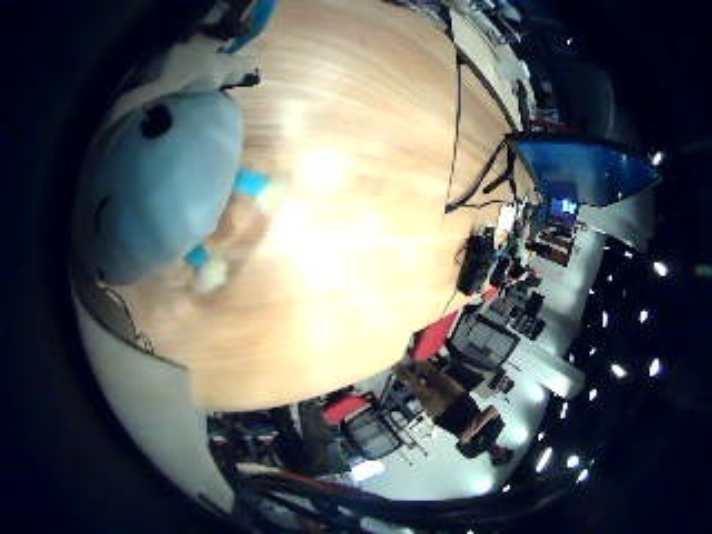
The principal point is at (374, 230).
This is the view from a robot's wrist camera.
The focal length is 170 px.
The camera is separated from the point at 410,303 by 295mm.
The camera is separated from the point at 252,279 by 142mm.
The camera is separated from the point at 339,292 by 203mm.
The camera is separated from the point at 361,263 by 208mm.
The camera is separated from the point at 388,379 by 1978mm.
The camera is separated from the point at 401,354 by 355mm.
